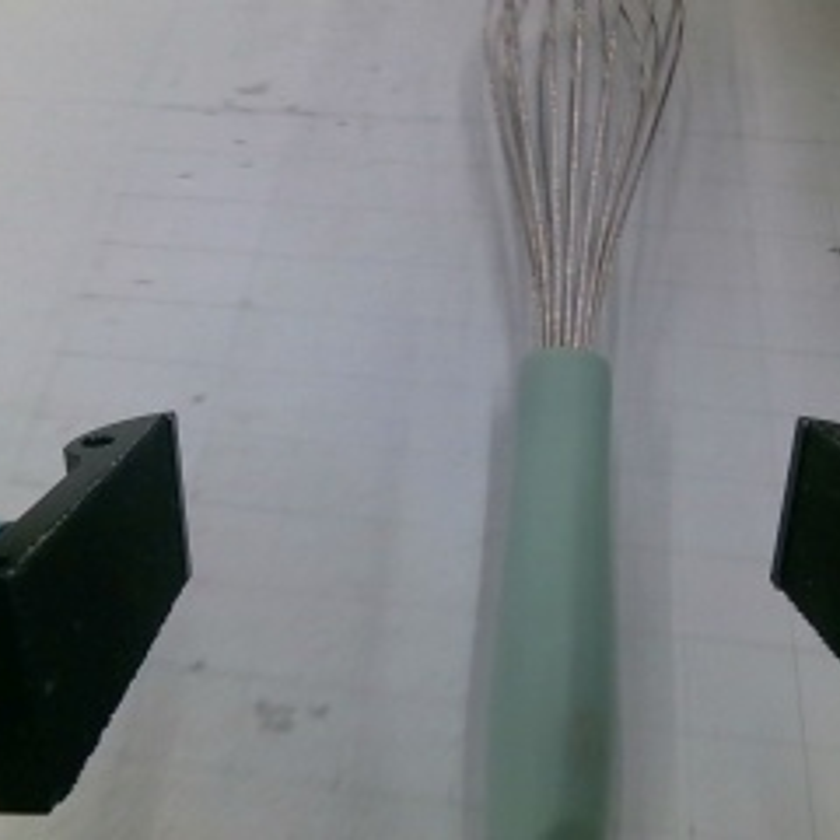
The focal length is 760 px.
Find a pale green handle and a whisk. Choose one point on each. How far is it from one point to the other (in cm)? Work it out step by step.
Pale green handle: at (547, 785), depth ≈ 13.7 cm
Whisk: at (582, 54), depth ≈ 25.8 cm
Gap in the image plane ≈ 19.4 cm
Depth gap = 25.8 − 13.7 = 12.1 cm
Distance = √(gap in the image plane² + depth gap²) = √(19.4² + 12.1²) = 22.9 cm
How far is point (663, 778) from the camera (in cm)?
15.7
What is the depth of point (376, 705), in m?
0.166
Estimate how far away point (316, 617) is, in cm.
17.5
